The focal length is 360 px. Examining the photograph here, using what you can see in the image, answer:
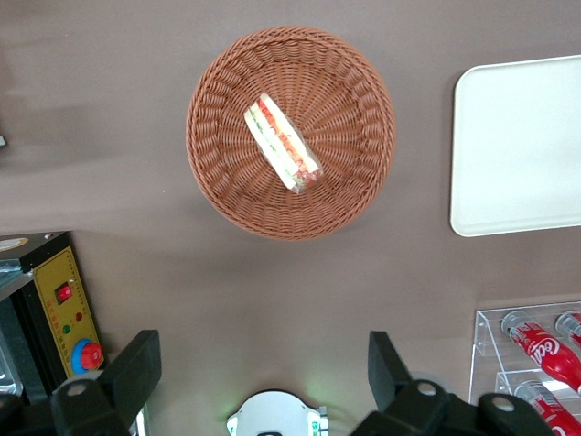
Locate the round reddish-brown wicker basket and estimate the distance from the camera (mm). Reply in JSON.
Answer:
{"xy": [218, 181], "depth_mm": 538}

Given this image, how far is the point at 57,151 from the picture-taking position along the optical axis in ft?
1.829

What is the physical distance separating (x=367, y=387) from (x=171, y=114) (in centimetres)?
61.5

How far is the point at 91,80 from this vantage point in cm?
52.7

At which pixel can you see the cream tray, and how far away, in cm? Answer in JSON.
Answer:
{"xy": [519, 145], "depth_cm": 55.5}

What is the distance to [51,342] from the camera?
1.744 ft

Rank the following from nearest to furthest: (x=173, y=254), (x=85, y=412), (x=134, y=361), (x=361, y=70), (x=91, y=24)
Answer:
(x=85, y=412) < (x=134, y=361) < (x=361, y=70) < (x=91, y=24) < (x=173, y=254)

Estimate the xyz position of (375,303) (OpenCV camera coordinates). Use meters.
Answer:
(0.154, 0.155, 0.640)

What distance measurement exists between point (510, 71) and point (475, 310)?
1.329 feet

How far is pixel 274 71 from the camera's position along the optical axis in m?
0.516

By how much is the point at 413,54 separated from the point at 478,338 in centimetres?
51.9

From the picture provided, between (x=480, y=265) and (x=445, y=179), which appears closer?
(x=445, y=179)

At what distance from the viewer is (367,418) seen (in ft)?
0.279

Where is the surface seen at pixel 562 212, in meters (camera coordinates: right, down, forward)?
(0.456, -0.008, 0.588)

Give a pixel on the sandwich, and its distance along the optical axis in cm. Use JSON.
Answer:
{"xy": [283, 145], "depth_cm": 45.8}

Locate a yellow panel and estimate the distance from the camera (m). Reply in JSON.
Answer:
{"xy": [66, 310], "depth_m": 0.565}

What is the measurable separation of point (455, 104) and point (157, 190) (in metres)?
0.484

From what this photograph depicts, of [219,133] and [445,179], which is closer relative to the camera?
[219,133]

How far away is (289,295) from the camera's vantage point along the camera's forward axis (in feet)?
2.079

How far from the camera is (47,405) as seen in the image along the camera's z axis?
103mm

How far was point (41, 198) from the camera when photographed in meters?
0.579
